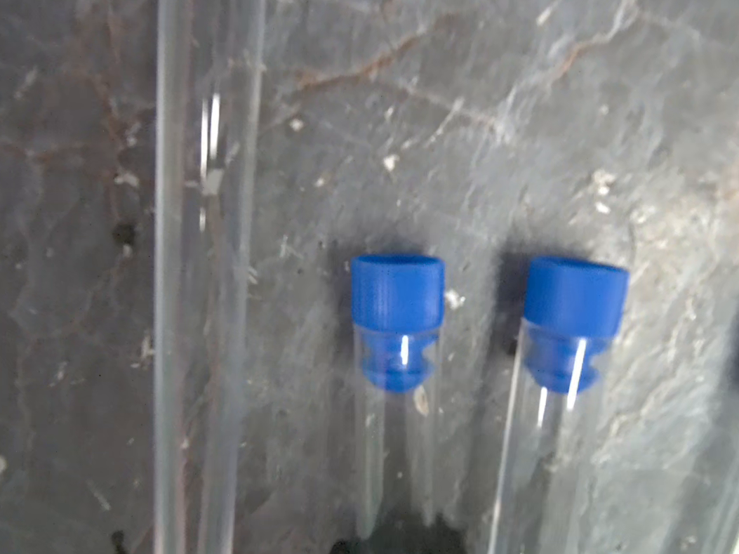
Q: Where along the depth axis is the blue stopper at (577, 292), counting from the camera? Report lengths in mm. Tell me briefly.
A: The blue stopper at (577, 292) is at a depth of 75 millimeters.
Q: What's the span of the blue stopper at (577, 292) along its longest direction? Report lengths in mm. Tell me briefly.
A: The object referred to as the blue stopper at (577, 292) is roughly 22 millimeters long.
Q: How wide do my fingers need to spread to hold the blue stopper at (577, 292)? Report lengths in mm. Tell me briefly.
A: A grasp on the blue stopper at (577, 292) requires a jaw opening of about 15 millimeters.
